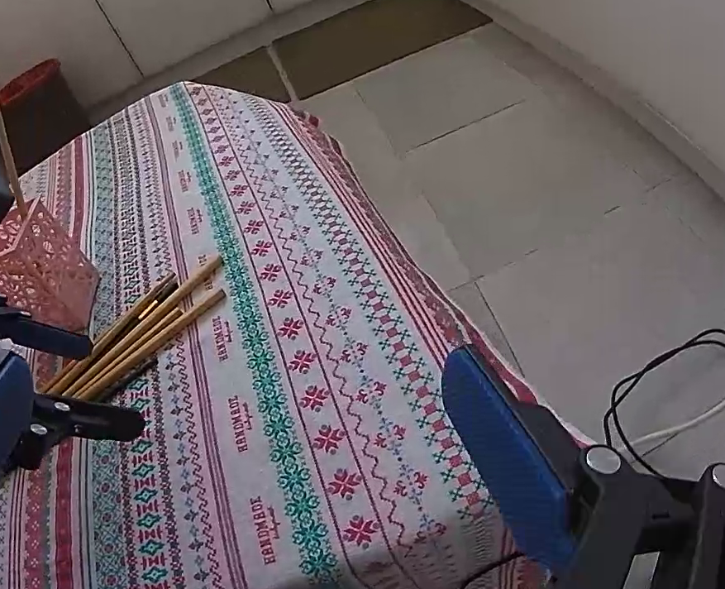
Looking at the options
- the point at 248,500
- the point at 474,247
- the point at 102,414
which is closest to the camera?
the point at 102,414

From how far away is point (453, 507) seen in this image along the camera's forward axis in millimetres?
238

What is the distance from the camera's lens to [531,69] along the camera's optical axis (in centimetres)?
87.4

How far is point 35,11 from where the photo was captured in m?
0.97

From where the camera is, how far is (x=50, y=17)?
39.40 inches

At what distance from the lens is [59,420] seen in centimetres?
19.8

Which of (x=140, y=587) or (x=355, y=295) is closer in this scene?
(x=140, y=587)

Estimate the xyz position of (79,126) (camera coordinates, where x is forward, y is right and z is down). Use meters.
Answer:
(1.065, -0.690, -0.409)

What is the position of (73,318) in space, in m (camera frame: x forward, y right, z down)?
(0.379, -0.238, 0.026)

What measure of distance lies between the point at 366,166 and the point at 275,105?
319 millimetres

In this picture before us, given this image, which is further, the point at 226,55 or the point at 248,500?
the point at 226,55

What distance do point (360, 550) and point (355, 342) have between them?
0.13 m

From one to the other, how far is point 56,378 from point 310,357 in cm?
21.4

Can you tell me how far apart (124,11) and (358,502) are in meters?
1.31

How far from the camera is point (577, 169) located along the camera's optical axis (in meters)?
0.70

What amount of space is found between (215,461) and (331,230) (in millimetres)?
186

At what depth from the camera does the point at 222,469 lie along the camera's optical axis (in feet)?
0.92

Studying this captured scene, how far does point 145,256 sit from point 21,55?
111.9 cm

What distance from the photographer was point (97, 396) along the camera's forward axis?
0.34 meters

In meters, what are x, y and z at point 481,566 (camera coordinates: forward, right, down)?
(0.279, 0.082, 0.168)

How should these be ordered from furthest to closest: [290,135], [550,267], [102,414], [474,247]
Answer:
[474,247]
[550,267]
[290,135]
[102,414]

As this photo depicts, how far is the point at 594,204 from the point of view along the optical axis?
65.1cm
